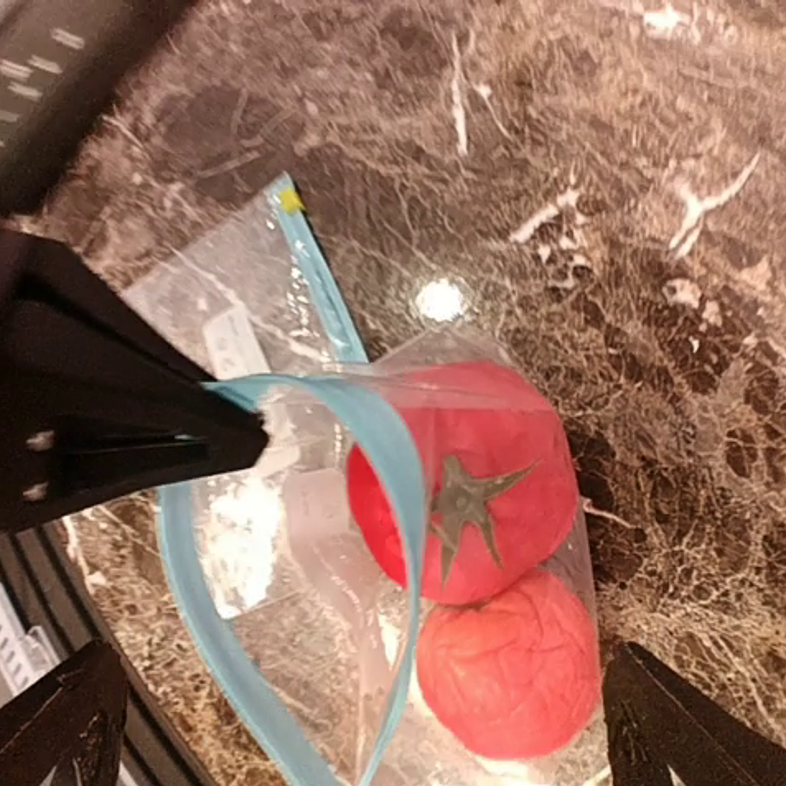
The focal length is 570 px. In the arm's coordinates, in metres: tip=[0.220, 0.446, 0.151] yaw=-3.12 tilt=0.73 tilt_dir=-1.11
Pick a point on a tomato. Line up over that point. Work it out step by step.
Tomato: pixel (505, 666)
Spot straight below the gripper: (459, 608)
Offset right in the image ≈ 0.016 m
Offset up in the image ≈ -0.017 m
Image right, in the arm's axes = (cos(yaw), sin(yaw)) = (cos(-3.12), sin(-3.12)) = (-1.000, -0.022)
Image up, in the arm's axes = (-sin(yaw), cos(yaw)) = (0.022, -1.000)
Move = offset right × image right + offset up × image up = 0.016 × (-1.000, -0.022) + (-0.017) × (0.022, -1.000) = (-0.016, 0.017) m
Goal = tip + move = (0.220, 0.446) + (-0.016, 0.017) = (0.204, 0.463) m
Length of the move = √((-0.016)² + 0.017²) = 0.023 m
Lined up before moving (within 0.02 m)? 0.023 ≥ 0.02, so no
